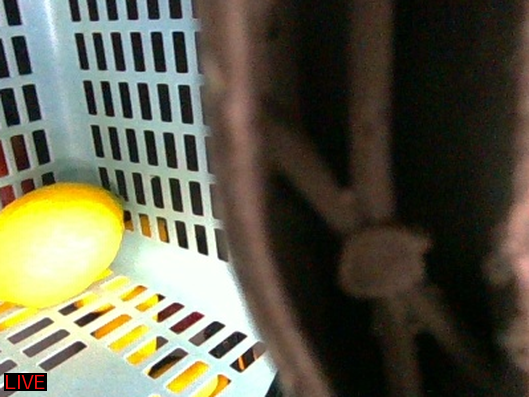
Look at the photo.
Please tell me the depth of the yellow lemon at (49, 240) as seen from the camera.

Approx. 11.3 in

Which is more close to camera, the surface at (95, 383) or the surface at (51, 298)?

The surface at (95, 383)

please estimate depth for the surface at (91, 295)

Approx. 12.4 in

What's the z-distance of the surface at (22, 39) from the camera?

Approx. 11.5 in

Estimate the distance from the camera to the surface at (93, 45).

Approx. 11.5 in

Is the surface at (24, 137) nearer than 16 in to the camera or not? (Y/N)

Y

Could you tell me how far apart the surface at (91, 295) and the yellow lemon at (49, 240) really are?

Approx. 1.8 in

